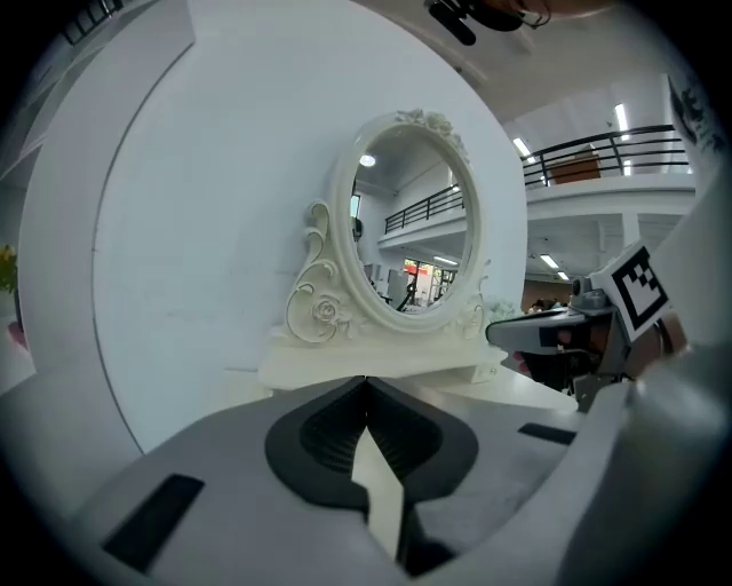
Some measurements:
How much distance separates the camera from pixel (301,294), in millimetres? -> 351 mm or so.
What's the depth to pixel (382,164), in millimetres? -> That's 398 mm.
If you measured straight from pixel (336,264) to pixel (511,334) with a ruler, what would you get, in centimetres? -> Straight line: 32.5 cm.
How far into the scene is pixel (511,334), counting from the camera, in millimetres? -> 145 mm from the camera.
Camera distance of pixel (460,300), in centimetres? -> It's about 52.9 cm away.
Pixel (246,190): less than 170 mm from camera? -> No
